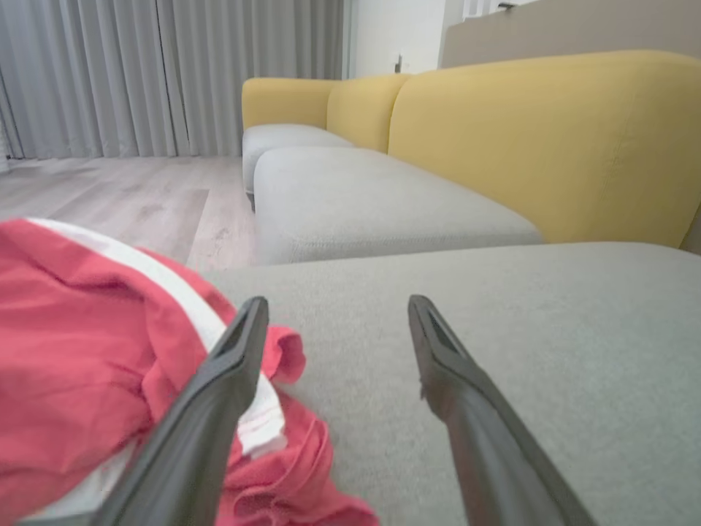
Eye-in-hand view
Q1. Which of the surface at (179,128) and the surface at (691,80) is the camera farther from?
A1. surface at (179,128)

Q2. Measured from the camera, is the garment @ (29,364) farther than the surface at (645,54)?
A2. no

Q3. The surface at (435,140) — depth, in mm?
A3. 1243

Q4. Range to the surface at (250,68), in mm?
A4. 3146

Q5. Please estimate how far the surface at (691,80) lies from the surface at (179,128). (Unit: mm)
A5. 3423

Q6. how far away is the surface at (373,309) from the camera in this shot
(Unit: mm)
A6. 318

